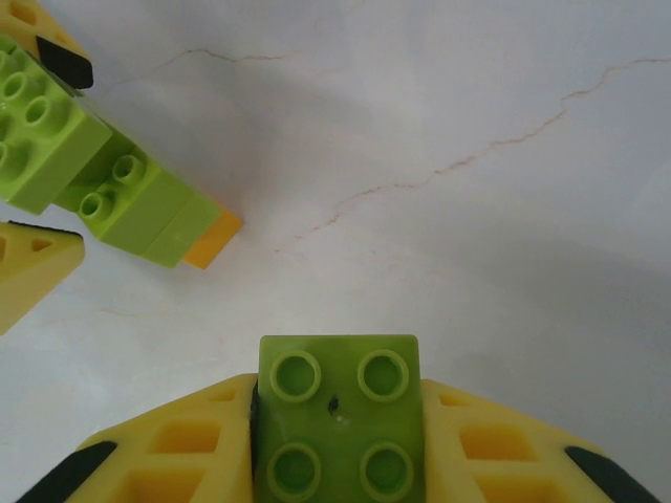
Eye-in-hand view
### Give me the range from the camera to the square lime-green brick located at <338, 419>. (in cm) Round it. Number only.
8

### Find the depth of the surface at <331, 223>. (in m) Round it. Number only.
0.19

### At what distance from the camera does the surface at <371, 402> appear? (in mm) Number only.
76

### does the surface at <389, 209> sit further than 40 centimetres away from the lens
no

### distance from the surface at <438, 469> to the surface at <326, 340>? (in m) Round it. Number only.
0.03

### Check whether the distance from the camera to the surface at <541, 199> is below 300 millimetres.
yes

